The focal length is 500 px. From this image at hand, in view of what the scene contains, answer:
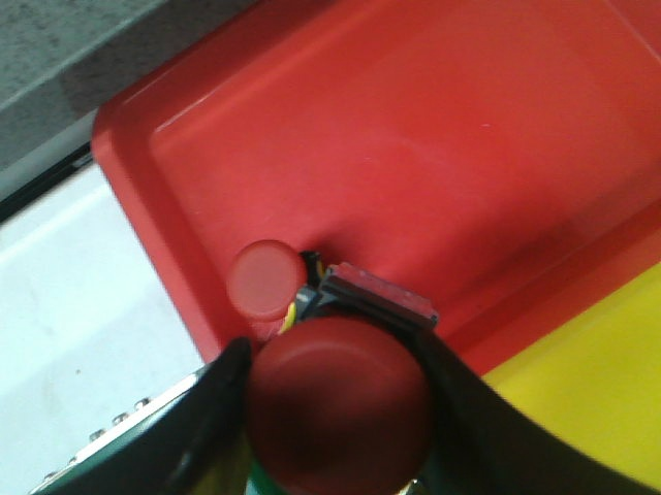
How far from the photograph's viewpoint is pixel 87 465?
23.4cm

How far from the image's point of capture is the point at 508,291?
0.928 ft

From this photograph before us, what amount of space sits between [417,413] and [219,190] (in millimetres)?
256

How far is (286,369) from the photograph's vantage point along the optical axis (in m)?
0.089

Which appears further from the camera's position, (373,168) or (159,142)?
(159,142)

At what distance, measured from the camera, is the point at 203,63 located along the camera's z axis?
1.045ft

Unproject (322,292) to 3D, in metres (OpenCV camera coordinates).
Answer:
(-0.003, 0.012, 0.112)

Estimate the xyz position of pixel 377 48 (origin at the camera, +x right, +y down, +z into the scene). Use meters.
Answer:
(0.027, -0.119, 0.320)

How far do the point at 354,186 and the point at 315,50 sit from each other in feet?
0.308

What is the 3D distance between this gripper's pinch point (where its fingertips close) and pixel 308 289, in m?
0.021

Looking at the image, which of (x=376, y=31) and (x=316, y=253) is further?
(x=376, y=31)

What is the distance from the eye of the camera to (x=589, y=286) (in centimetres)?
25.5

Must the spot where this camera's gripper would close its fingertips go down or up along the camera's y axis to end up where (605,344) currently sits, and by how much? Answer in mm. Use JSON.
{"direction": "down", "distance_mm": 26}

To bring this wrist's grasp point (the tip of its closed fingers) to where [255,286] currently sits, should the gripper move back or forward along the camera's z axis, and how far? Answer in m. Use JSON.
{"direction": "forward", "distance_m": 0.111}

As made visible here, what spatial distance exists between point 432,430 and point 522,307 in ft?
0.632

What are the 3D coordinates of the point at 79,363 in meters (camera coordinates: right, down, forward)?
(-0.159, 0.079, 0.318)

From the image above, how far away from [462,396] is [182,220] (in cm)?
26.1

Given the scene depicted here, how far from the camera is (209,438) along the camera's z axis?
0.248 ft

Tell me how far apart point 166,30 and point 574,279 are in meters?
0.252

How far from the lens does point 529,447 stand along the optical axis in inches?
2.74

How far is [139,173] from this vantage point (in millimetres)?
314

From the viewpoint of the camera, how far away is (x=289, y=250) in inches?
9.14

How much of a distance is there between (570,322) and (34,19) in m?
0.305

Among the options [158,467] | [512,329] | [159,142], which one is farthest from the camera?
[159,142]

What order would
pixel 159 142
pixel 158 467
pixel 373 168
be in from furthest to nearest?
pixel 159 142, pixel 373 168, pixel 158 467

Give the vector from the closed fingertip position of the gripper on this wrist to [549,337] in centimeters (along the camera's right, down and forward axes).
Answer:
(10.8, 1.9, 13.8)

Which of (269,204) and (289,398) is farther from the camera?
(269,204)
